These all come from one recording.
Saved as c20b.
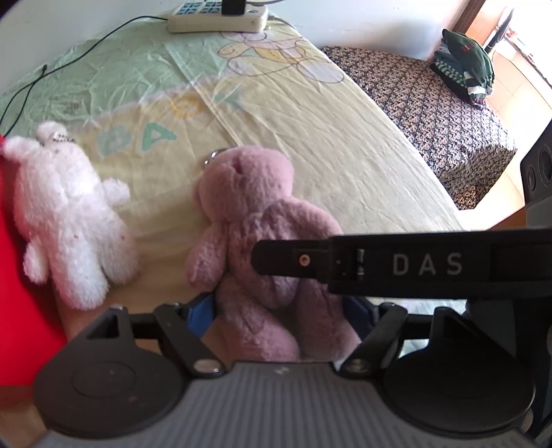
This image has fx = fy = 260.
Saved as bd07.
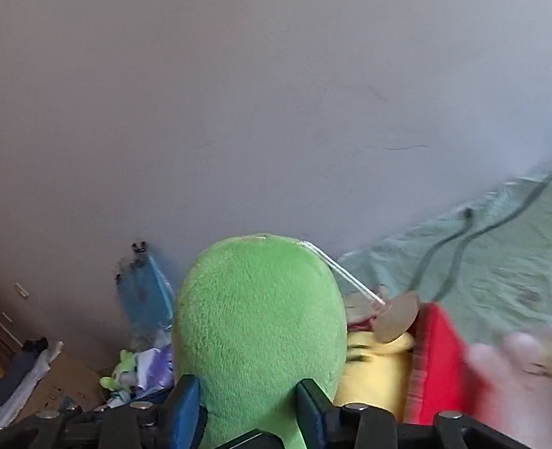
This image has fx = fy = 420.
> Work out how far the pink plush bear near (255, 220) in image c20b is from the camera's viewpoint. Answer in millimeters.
The depth is 150mm.
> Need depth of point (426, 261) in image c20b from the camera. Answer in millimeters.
About 66mm.
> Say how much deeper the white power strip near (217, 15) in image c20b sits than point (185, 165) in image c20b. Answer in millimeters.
Estimated 84mm.
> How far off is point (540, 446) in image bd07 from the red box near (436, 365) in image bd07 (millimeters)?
Somewhere around 100mm.
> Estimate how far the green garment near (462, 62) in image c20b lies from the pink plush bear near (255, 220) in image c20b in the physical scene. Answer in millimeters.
Approximately 971mm.
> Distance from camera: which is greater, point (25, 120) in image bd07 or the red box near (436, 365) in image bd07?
I'd go with point (25, 120) in image bd07.
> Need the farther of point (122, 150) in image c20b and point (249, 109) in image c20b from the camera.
Point (249, 109) in image c20b is the farther one.
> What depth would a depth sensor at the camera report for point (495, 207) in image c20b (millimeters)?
The camera is 1172mm from point (495, 207) in image c20b.
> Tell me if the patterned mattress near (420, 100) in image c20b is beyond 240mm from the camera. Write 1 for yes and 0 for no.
1
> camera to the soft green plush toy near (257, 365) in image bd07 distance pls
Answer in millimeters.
The depth is 130mm.
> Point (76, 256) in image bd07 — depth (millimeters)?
It's roughly 1265mm from the lens.
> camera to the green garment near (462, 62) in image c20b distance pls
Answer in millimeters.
Close to 590mm.
